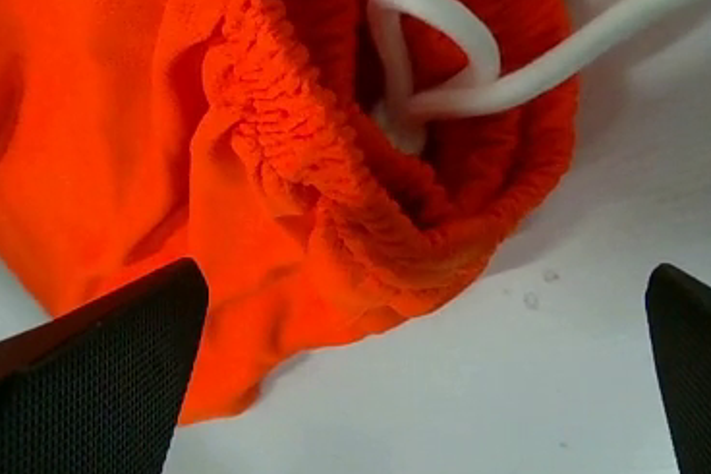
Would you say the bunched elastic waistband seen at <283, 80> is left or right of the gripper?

left

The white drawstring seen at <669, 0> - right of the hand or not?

yes

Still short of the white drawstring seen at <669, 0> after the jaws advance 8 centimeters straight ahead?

no

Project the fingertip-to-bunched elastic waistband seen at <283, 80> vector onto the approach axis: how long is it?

approximately 2 centimeters

